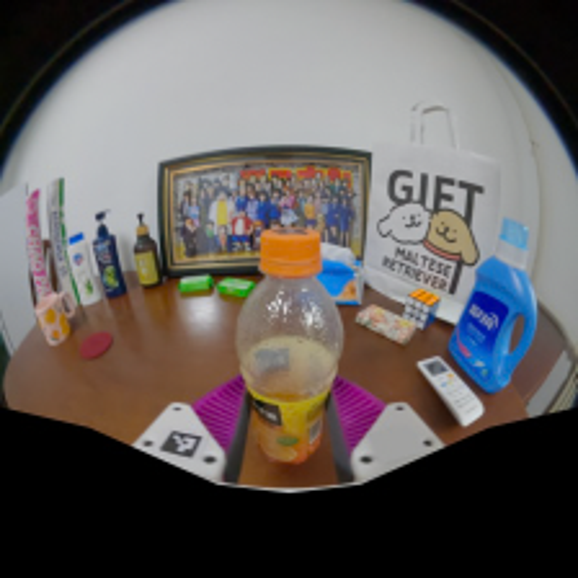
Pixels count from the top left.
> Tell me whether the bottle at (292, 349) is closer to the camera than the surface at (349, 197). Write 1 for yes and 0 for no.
1
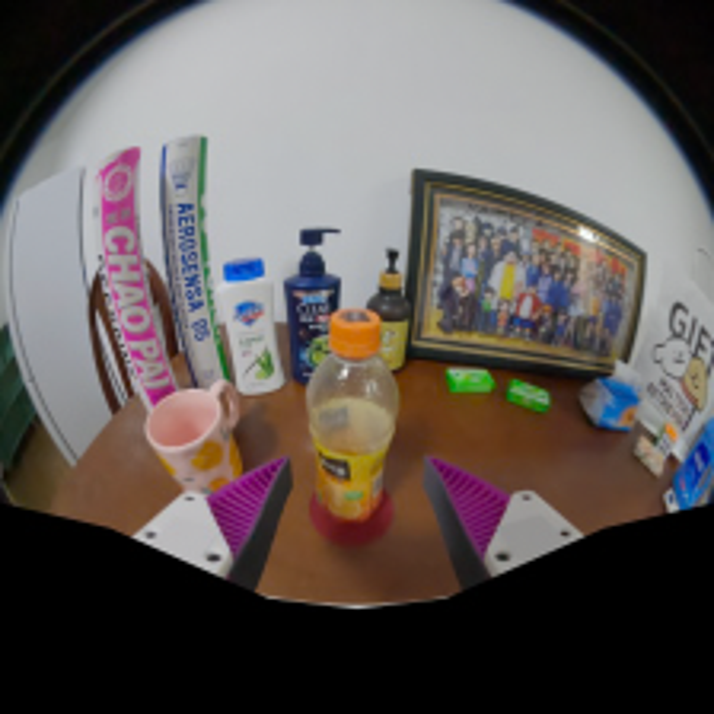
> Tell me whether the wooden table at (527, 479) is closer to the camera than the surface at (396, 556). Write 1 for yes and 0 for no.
0
